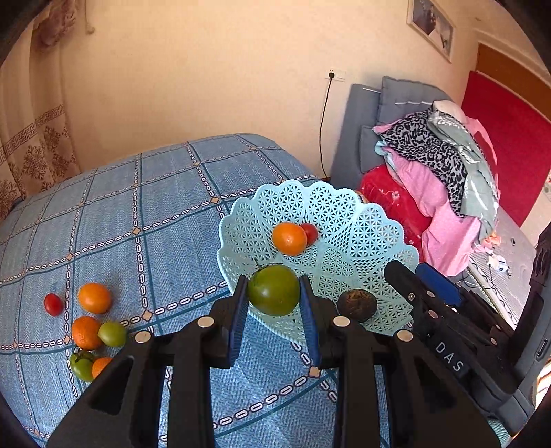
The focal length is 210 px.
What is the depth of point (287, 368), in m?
0.163
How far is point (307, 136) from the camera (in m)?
1.310
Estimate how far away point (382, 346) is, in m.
0.063
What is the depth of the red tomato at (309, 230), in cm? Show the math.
Actual size ≈ 2.6 cm
Opposite edges: (306, 222), (314, 242)
Size in pixels = √((314 − 306)² + (242 − 222)²) = 22 px
Distance = focal length × actual size / size in pixels = 210 × 2.6 / 22 = 24.8 cm
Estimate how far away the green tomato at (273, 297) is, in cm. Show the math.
Actual size ≈ 2.8 cm
Opposite edges: (273, 264), (273, 316)
Size in pixels = 316 − 264 = 52 px
Distance = focal length × actual size / size in pixels = 210 × 2.8 / 52 = 11.3 cm
